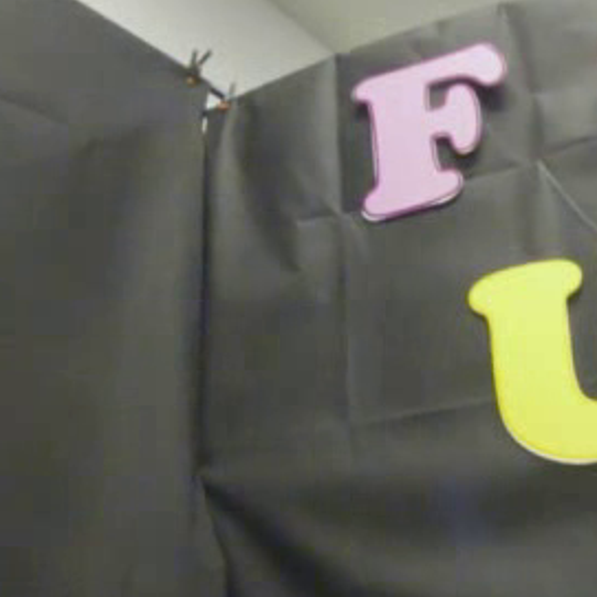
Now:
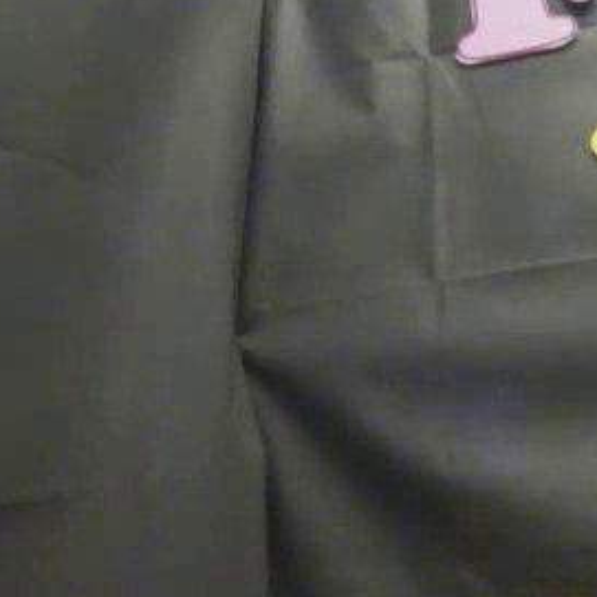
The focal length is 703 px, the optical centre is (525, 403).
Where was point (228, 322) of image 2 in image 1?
[189, 456]
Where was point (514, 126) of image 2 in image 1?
[411, 280]
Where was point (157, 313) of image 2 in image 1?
[130, 457]
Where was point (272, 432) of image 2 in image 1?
[230, 546]
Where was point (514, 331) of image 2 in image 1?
[409, 465]
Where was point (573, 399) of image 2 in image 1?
[458, 521]
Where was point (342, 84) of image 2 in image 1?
[271, 241]
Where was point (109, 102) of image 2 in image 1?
[74, 281]
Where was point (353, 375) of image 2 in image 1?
[289, 501]
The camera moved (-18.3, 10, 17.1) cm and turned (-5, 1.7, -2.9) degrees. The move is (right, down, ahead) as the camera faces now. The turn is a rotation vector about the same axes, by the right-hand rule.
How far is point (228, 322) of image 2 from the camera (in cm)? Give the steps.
In image 1: (189, 456)
Lens distortion: too large to triangulate
Depth ~ 85.2 cm
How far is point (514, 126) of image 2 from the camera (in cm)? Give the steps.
In image 1: (411, 280)
Lens distortion: too large to triangulate
Depth ~ 86.5 cm
